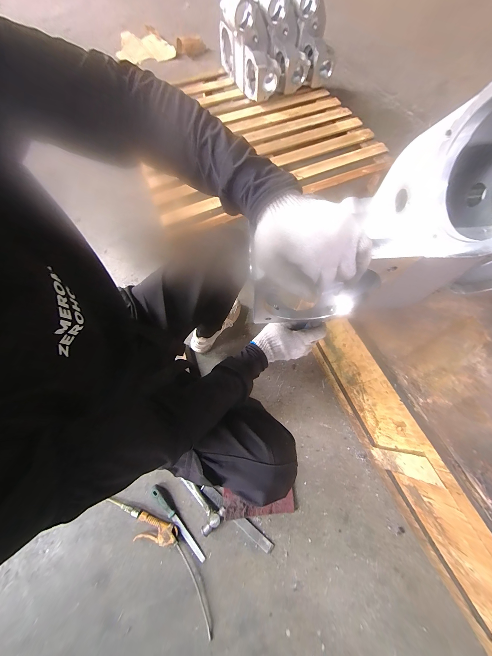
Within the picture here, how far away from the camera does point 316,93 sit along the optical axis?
124.3 centimetres

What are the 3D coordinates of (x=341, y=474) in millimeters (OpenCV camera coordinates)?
(319, 490, 782)

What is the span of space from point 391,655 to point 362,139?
1890 millimetres

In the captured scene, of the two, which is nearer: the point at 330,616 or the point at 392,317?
the point at 392,317

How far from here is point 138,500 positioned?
0.74 metres

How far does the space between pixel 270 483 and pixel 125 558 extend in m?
0.66

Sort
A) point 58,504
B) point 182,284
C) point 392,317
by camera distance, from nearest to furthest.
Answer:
point 58,504 < point 392,317 < point 182,284

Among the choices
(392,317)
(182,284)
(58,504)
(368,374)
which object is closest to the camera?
(58,504)

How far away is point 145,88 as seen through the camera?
25.3 cm

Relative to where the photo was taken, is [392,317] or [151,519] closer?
[392,317]

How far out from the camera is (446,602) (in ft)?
2.21

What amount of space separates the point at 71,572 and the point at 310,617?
2.310 ft

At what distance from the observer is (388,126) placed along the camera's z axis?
1.31 metres

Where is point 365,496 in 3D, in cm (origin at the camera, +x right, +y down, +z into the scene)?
(38.7, 54.8, 76.1)

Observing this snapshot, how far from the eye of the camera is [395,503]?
2.450 ft

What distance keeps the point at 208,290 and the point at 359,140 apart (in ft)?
3.40

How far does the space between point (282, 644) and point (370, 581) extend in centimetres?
29.6

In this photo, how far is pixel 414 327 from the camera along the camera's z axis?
422 millimetres

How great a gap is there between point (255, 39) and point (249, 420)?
170.8 centimetres

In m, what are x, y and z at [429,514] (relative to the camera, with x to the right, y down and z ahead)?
(0.491, 0.501, 0.628)

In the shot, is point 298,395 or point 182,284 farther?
point 182,284

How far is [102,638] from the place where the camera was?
0.62 meters

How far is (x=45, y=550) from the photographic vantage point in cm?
71.2
